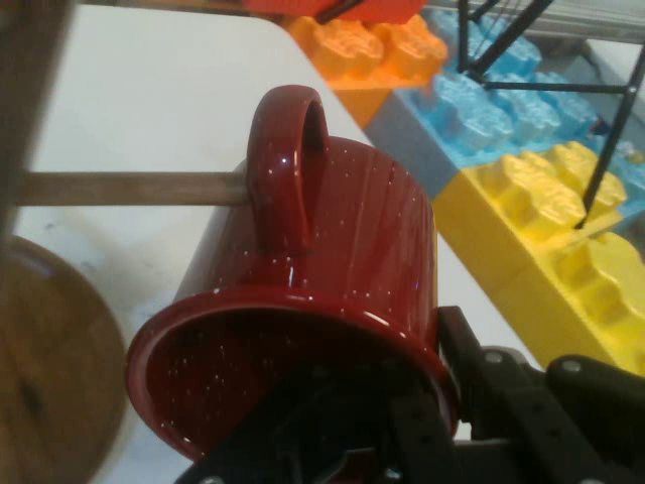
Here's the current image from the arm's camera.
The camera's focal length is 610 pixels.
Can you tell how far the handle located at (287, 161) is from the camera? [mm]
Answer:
136 mm from the camera.
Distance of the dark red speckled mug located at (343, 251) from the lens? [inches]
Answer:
The dark red speckled mug located at (343, 251) sits about 5.9 in away.
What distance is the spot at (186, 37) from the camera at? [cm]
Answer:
The depth is 51.4 cm.
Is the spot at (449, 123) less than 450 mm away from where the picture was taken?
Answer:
No
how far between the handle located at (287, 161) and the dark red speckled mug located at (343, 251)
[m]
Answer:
I get 0.028 m.
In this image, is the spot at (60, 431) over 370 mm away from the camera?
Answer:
No
